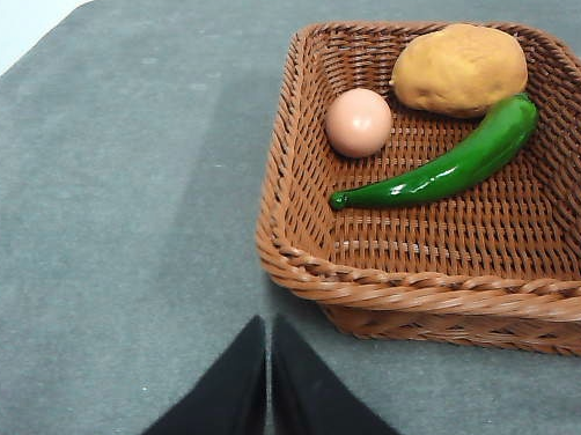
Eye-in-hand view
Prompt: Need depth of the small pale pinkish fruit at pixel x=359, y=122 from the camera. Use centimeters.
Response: 32.7 cm

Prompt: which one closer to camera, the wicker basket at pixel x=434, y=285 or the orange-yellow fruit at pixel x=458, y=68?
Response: the wicker basket

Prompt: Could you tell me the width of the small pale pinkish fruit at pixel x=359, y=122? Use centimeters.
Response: 4.2 cm

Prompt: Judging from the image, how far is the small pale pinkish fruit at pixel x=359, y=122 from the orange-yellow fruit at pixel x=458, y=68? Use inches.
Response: 3.3 in

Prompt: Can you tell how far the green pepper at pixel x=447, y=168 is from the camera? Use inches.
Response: 12.0 in

